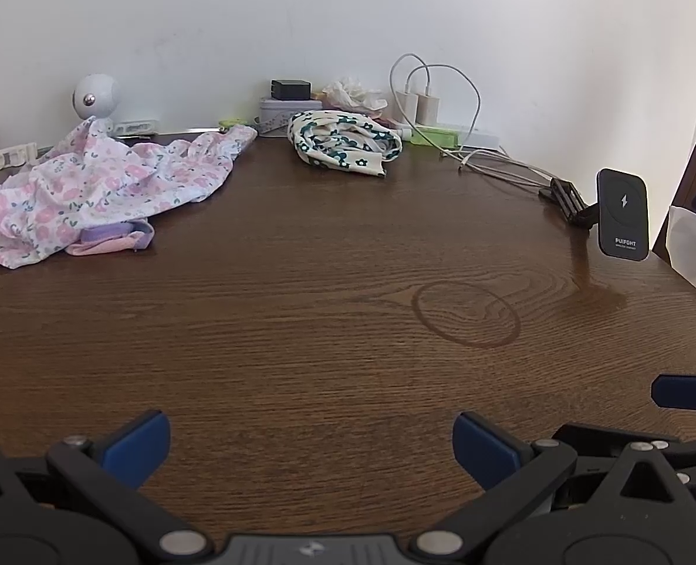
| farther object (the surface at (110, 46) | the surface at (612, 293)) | surface at (110, 46) |
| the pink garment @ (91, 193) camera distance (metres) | 0.33 |
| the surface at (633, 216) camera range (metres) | 0.37 |
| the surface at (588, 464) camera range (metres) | 0.09 |
